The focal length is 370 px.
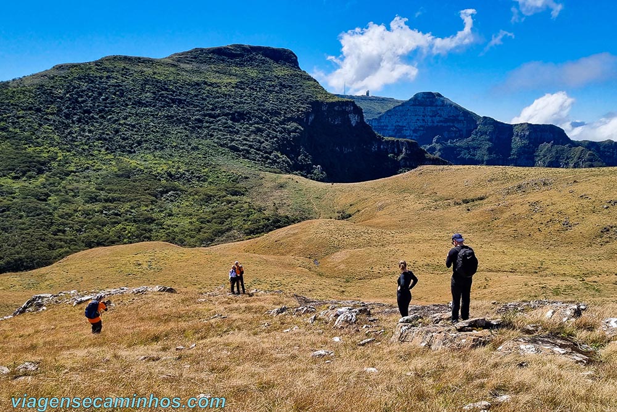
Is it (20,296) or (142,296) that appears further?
(20,296)

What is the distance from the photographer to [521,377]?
21.0 ft

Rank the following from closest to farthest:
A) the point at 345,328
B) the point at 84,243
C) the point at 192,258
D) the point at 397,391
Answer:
1. the point at 397,391
2. the point at 345,328
3. the point at 192,258
4. the point at 84,243

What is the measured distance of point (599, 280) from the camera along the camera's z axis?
26.1 metres

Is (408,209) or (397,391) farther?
(408,209)

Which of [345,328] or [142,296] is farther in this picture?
[142,296]

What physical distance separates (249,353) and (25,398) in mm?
4874

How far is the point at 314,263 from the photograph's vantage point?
42.7 m

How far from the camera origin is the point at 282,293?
24766 mm

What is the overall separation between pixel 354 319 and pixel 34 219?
261 feet

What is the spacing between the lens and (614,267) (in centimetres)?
2995

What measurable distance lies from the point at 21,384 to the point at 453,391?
28.6 feet

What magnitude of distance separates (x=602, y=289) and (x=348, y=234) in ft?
100

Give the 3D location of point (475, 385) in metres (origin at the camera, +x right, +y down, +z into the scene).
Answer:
(2.90, 3.12, 6.49)

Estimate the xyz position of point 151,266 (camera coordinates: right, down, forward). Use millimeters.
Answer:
(-17099, 6584, 40656)

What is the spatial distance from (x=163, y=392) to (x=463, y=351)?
244 inches

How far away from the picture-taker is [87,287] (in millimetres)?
34188

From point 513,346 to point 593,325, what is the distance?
3061 millimetres

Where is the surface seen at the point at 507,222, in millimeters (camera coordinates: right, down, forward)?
(26632, 2230, 49969)

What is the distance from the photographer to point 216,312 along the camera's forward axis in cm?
1742

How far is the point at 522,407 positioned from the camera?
18.2ft

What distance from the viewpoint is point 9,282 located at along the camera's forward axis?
42.7 metres

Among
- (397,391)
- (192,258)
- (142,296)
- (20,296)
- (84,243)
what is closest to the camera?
(397,391)
